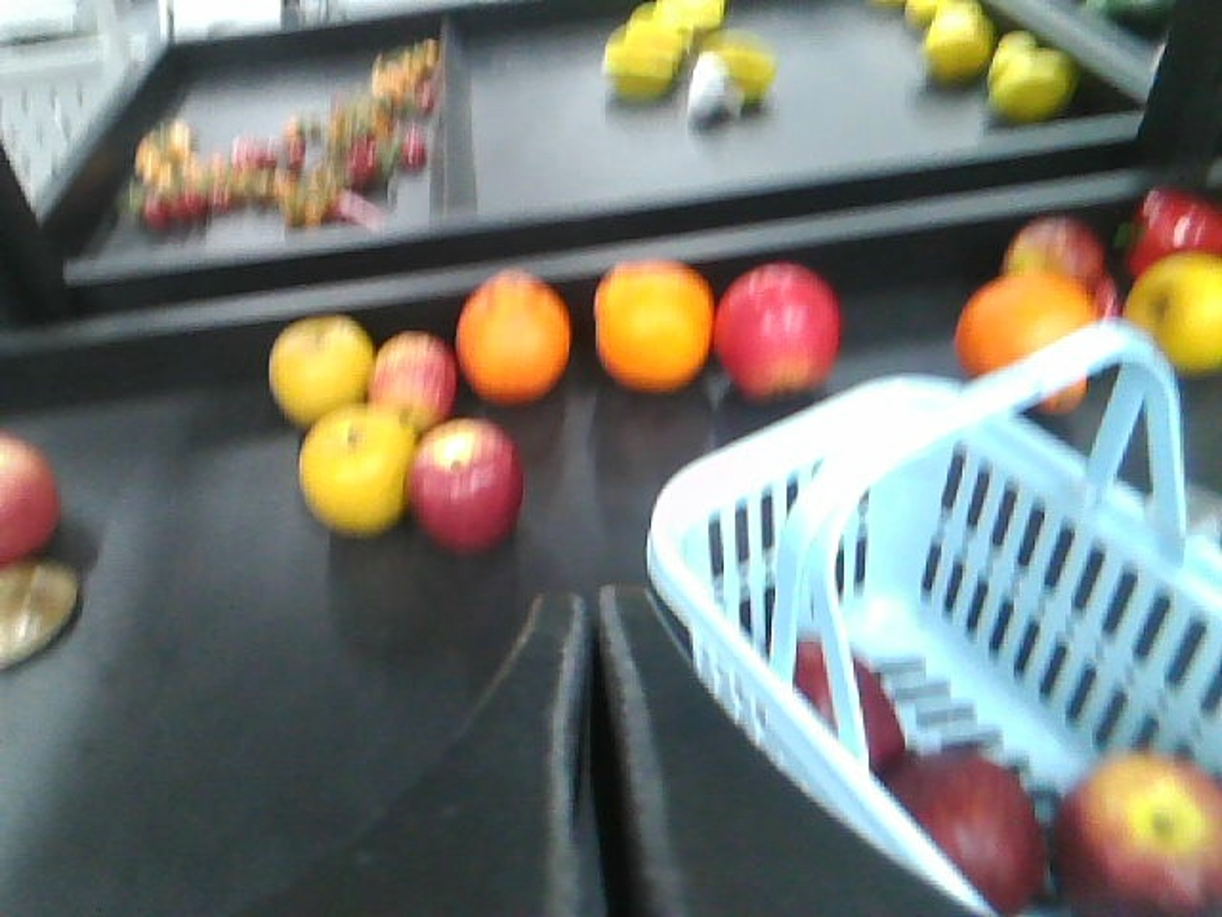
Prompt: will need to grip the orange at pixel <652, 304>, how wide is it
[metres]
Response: 0.088

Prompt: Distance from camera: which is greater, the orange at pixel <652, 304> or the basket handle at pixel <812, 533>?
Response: orange

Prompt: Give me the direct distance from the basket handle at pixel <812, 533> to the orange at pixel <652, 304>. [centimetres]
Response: 41.4

